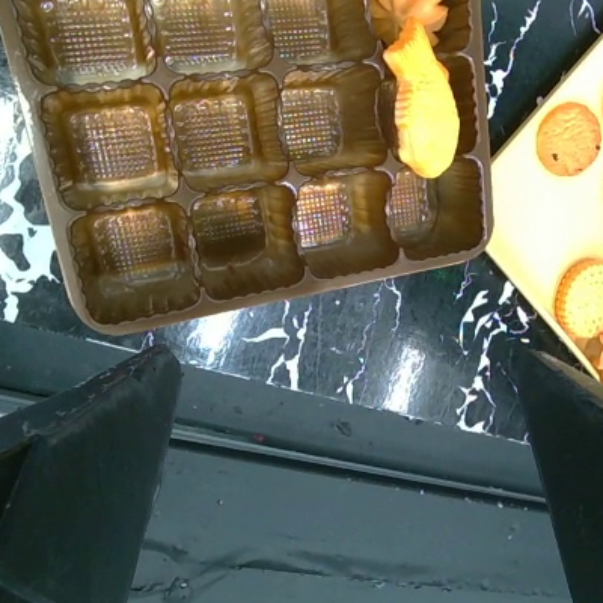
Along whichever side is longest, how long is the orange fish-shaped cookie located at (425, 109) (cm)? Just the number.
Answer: 6.5
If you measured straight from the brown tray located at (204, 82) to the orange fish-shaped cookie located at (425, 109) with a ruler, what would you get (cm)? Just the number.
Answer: 9.5
